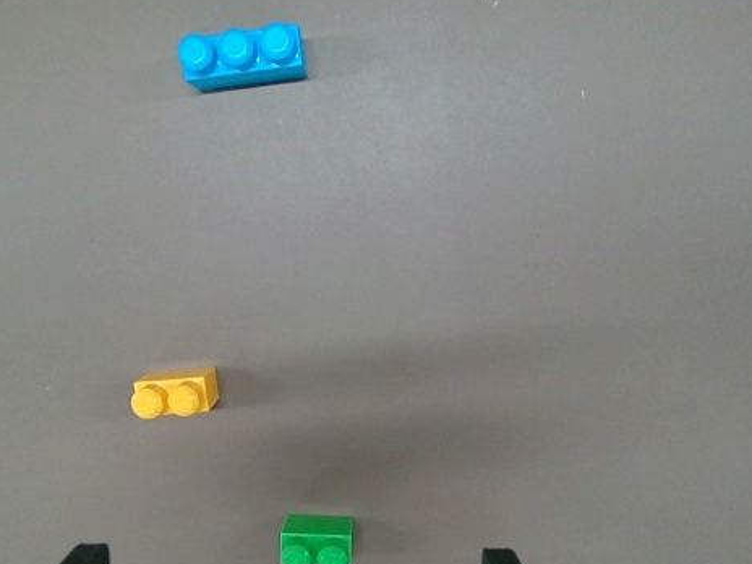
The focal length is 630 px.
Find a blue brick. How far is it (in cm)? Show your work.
Position in the image: (239, 57)
Opposite edges: (181, 65), (303, 49)
Size in the image = sqrt((303 - 181)^2 + (65 - 49)^2) = 123 px
True size ≈ 9.6 cm
Distance from the camera = focal length * true size / size in the image = 630 * 9.6 / 123 = 49.2 cm
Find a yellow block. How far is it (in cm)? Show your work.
Position in the image: (174, 393)
Opposite edges: (132, 397), (218, 389)
Size in the image = sqrt((218 - 132)^2 + (397 - 389)^2) = 86 px
True size ≈ 7.1 cm
Distance from the camera = focal length * true size / size in the image = 630 * 7.1 / 86 = 52.0 cm
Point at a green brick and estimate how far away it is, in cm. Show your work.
Position in the image: (318, 542)
Opposite edges: (280, 542), (351, 546)
Size in the image = sqrt((351 - 280)^2 + (546 - 542)^2) = 71 px
True size ≈ 6.2 cm
Distance from the camera = focal length * true size / size in the image = 630 * 6.2 / 71 = 55.0 cm
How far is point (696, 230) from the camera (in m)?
0.53
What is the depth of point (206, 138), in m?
0.54
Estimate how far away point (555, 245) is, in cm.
53.7
